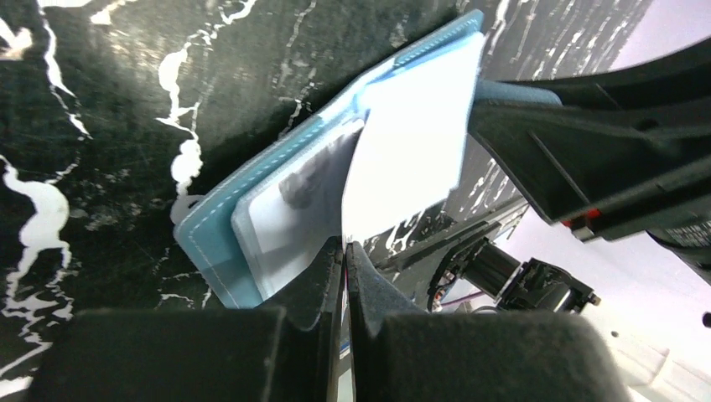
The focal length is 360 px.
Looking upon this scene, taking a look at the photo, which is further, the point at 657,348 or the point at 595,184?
the point at 657,348

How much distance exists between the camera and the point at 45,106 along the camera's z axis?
70mm

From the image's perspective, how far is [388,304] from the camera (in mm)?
82

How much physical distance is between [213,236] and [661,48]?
29.05 inches

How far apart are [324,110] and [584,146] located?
0.451 ft

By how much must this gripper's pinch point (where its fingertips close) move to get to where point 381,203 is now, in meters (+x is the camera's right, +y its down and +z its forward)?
(0.018, -0.018, 0.028)

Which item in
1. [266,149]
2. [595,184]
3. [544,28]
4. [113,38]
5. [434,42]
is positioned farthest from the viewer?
[544,28]

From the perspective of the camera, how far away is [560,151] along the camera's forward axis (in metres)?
0.185

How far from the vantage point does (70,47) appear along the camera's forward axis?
0.068 metres

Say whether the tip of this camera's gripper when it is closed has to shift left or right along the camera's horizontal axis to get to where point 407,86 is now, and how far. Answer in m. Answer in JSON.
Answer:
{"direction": "right", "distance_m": 0.026}

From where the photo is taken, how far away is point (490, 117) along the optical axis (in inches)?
7.57

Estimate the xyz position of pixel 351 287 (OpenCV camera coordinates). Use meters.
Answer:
(0.001, 0.022, 0.095)

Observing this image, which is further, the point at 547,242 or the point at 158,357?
the point at 547,242

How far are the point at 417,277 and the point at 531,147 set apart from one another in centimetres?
22.9

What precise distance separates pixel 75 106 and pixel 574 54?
1.401 feet

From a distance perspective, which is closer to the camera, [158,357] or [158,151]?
[158,357]

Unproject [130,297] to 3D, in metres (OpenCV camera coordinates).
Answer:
(-0.068, 0.029, 0.111)

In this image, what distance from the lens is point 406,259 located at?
0.346 meters

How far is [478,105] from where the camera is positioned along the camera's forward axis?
0.191 meters

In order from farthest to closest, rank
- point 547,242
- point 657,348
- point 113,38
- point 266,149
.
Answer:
point 547,242 > point 657,348 > point 266,149 > point 113,38

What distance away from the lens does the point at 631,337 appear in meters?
0.393

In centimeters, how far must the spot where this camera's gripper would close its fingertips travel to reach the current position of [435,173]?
8.2

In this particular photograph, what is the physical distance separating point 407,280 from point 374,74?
10.54 inches

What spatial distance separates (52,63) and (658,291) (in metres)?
0.820

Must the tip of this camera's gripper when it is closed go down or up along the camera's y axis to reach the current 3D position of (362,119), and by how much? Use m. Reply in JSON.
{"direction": "up", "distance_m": 0.050}

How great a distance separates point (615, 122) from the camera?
0.162 metres

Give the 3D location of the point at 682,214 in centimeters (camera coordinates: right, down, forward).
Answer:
(15.3, 0.5, 16.5)
